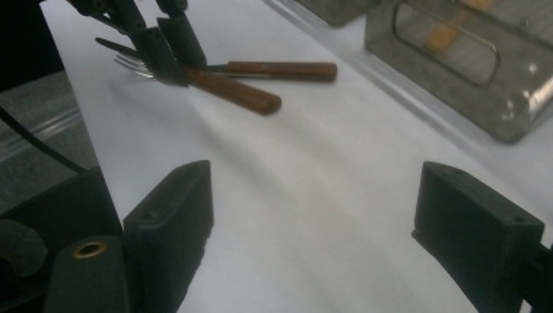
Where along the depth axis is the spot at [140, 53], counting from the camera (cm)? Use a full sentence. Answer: The distance from the camera to the spot at [140, 53] is 20.2 centimeters.
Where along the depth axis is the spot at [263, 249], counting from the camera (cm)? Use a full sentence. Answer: The distance from the camera to the spot at [263, 249] is 19.4 centimeters.
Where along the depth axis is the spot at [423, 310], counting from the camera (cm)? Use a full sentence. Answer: The distance from the camera to the spot at [423, 310] is 16.4 centimeters.
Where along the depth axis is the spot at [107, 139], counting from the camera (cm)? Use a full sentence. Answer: The distance from the camera to the spot at [107, 139] is 26.4 centimeters.
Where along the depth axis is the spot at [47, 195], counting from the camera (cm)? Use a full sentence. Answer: The distance from the camera to the spot at [47, 195] is 39.7 centimeters.
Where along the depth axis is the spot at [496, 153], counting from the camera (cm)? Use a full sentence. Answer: The distance from the camera to the spot at [496, 153] is 21.2 centimeters.
